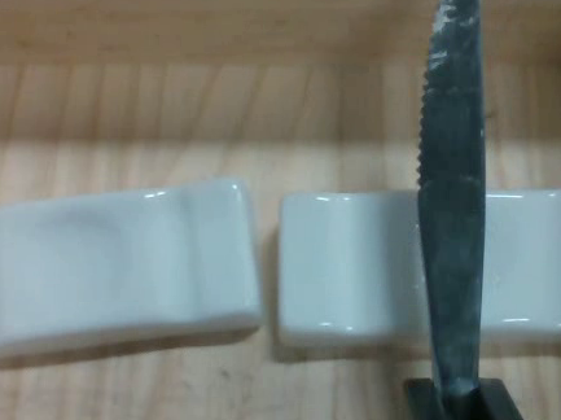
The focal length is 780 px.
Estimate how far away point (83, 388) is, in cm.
23.9
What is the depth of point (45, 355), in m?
0.242
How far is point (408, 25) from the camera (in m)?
0.253
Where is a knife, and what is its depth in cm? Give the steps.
Location: (454, 206)
Endpoints: (419, 187), (485, 187)
Size in pixels = 485 - 419 = 66 px
Real size ≈ 1.5 cm
Distance = focal length * real size / size in pixels = 780 * 1.5 / 66 = 17.7 cm
